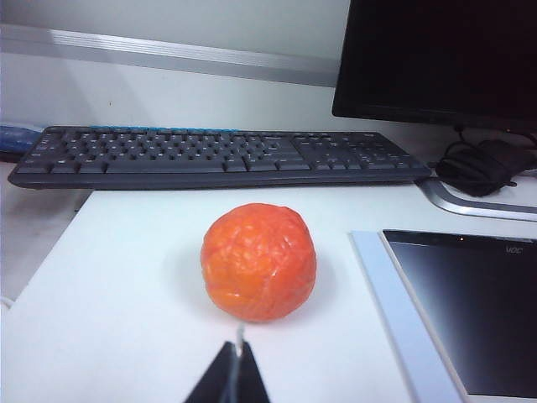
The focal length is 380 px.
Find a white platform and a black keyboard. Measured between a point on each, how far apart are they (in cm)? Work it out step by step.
White platform: at (127, 294), depth ≈ 25.8 cm
Black keyboard: at (211, 154), depth ≈ 42.5 cm
Offset in the image plane ≈ 11.8 cm
Depth offset = 42.5 - 25.8 = 16.7 cm
Total distance = √(offset in the image plane² + depth offset²) = √(11.8² + 16.7²) = 20.4 cm
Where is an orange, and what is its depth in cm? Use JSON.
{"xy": [259, 263], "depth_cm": 21.8}
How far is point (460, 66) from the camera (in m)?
0.388
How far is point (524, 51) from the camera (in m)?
0.379
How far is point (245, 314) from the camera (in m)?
0.231
